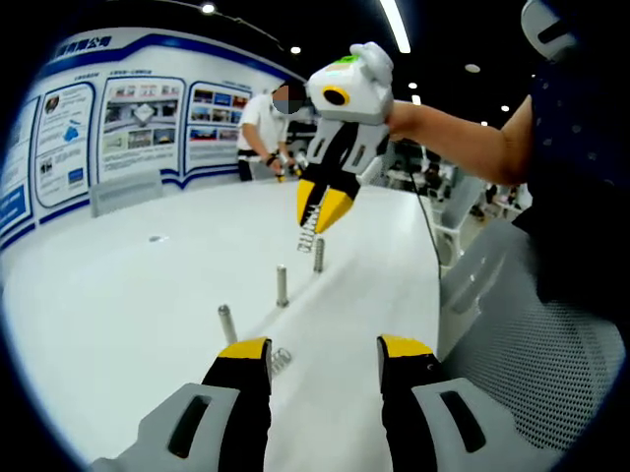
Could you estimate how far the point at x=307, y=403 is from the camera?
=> 0.143 m
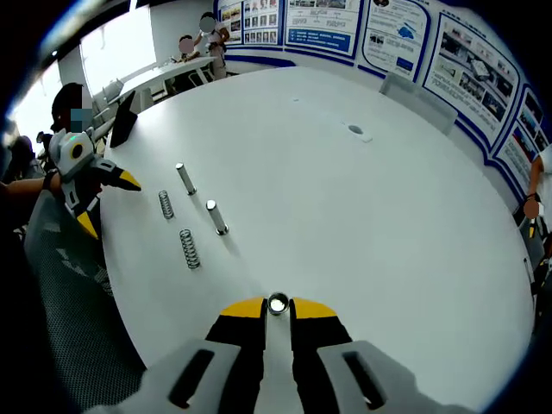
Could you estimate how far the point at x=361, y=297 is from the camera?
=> 0.187 m
